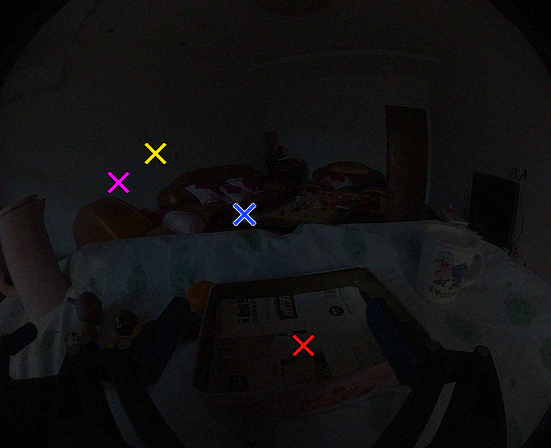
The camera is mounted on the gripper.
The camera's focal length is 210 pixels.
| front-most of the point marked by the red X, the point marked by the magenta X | The point marked by the red X |
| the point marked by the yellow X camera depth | 7.3ft |
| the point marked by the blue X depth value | 8.1ft |
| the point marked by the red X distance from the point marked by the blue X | 7.6ft |
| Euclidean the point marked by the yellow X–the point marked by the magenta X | 2.1ft |
